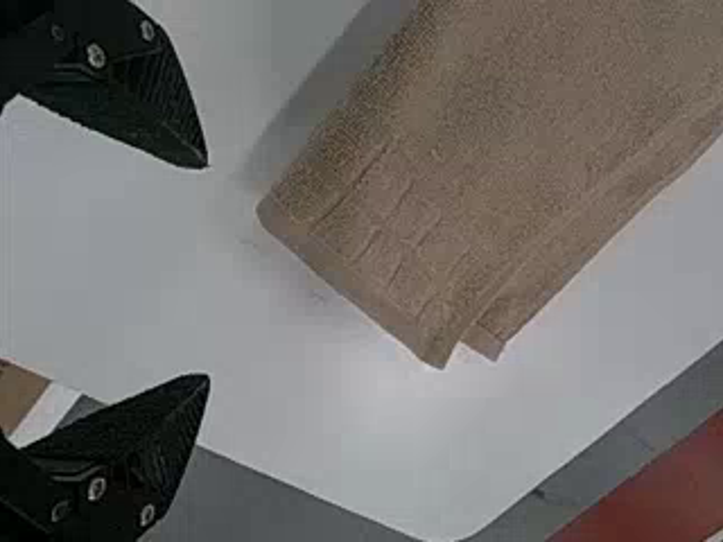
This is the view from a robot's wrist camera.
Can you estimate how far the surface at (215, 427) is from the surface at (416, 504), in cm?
approximately 17.6 centimetres
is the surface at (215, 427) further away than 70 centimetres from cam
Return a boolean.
false
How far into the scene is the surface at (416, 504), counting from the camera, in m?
approximately 0.389 metres
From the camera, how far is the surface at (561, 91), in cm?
approximately 23.9 centimetres
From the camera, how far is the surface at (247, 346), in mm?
approximately 294 millimetres
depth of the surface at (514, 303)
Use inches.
approximately 11.7 inches
